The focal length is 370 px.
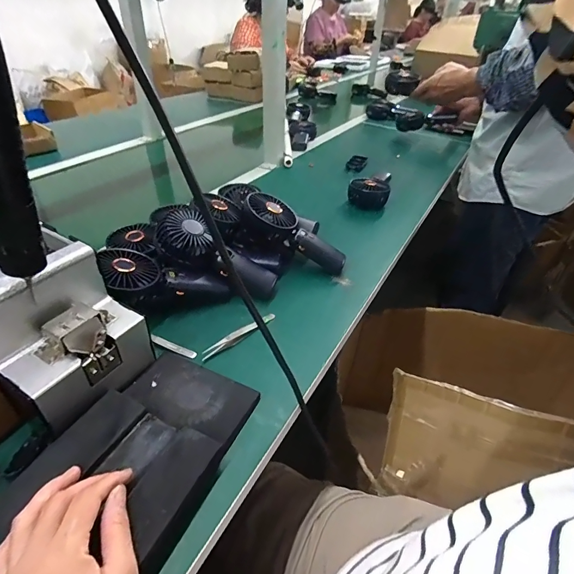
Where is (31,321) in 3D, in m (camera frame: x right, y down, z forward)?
(-0.251, 0.034, 0.366)

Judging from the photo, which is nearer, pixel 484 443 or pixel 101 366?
pixel 101 366

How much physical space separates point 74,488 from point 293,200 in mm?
831

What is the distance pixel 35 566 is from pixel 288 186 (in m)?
0.888

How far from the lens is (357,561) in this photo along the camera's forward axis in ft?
1.239

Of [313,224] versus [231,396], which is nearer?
[231,396]

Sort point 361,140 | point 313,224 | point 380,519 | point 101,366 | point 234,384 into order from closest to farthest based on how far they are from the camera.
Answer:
point 101,366
point 234,384
point 380,519
point 313,224
point 361,140

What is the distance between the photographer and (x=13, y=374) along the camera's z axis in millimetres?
333

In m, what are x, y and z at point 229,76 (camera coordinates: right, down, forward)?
(-0.242, -0.877, 1.553)

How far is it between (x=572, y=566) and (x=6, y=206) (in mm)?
401

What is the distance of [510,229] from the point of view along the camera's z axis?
3.176ft

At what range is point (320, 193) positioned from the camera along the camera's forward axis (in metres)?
0.985

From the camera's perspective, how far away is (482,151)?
0.917m

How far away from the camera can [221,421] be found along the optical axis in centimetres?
38.3

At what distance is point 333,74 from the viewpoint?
2.053 meters

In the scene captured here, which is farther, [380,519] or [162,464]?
[380,519]

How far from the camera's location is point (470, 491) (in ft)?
1.755

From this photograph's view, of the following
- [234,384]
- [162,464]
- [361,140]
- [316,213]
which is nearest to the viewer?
[162,464]

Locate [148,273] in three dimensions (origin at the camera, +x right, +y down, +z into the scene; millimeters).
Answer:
(-181, -18, 488)

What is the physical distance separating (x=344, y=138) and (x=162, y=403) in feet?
3.186

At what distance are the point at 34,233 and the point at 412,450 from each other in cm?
59.4

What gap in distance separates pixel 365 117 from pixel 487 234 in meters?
0.649

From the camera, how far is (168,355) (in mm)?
458
